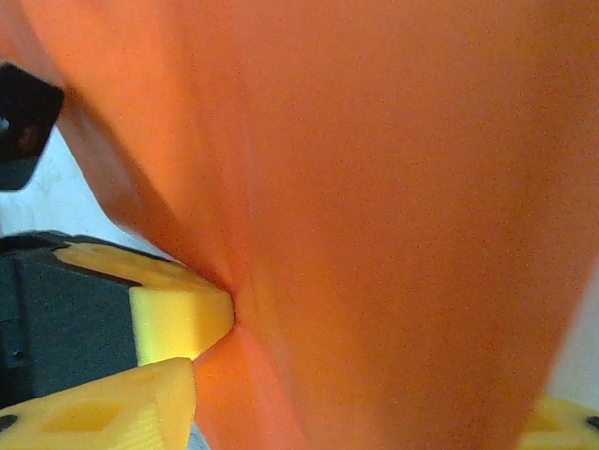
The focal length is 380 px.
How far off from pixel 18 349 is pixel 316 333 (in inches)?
3.71

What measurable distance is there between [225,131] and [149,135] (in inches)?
1.46

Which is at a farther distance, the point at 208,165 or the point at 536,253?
the point at 208,165

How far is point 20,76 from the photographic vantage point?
0.123 meters

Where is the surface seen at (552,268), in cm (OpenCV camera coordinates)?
(4.8, 0.8, 7.2)

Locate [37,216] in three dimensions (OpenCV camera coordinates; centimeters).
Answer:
(-24.1, -0.8, 34.8)

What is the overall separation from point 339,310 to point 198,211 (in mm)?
67

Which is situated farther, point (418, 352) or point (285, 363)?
point (285, 363)

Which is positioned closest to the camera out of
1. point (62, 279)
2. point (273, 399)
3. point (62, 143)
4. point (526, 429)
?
point (526, 429)

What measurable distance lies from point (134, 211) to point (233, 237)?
0.201 feet

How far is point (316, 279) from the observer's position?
11.2cm

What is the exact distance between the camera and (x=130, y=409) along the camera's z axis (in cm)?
6.7

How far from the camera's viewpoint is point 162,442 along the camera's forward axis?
0.073m

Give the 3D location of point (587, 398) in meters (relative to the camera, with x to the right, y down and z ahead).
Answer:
(0.053, 0.032, 0.069)

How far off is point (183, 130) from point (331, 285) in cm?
7.6

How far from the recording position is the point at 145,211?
0.163 metres

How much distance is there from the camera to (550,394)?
7.5 centimetres

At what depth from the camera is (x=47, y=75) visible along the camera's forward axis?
0.161m

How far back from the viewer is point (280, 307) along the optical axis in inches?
4.93

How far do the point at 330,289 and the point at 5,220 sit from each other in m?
0.525

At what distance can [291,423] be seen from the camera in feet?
0.440

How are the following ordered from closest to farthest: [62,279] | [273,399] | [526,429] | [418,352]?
1. [526,429]
2. [418,352]
3. [62,279]
4. [273,399]
